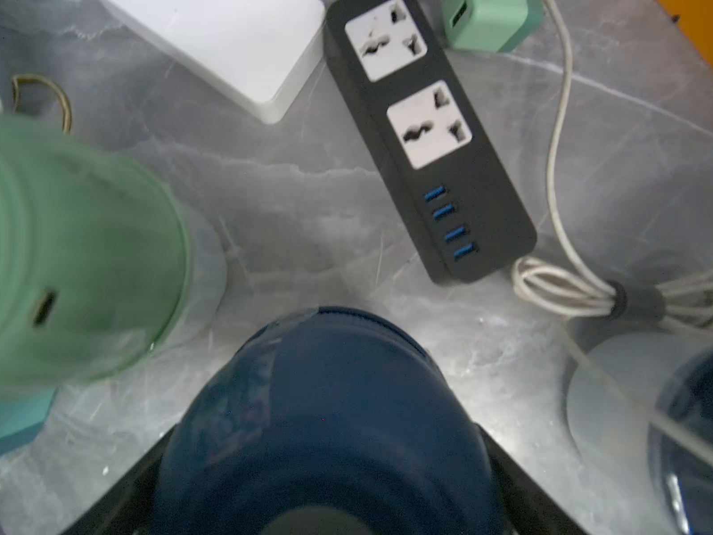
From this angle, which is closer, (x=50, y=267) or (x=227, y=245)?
(x=50, y=267)

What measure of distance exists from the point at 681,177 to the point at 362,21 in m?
0.207

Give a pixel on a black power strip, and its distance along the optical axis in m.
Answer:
(428, 139), 0.158 m

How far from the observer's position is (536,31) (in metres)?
0.199

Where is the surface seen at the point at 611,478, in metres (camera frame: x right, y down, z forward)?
(0.125, 0.097, 0.157)

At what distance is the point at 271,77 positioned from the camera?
0.544 ft

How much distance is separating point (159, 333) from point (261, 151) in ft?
0.397

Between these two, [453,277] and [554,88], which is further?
[554,88]

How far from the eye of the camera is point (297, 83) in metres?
0.180

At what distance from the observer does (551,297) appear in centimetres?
18.6

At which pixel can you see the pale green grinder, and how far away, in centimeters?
(35, 250), 7.0 centimeters

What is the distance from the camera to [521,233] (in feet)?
0.521

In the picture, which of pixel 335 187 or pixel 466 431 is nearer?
pixel 466 431

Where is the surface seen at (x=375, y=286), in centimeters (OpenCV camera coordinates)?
(1.0, 1.1, 18.2)

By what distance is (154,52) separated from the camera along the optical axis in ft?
0.610

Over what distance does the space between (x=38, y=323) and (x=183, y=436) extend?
0.048 m

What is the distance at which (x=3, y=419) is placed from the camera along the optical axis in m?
0.140

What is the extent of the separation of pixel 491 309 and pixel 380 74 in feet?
0.453

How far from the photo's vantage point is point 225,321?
0.176m
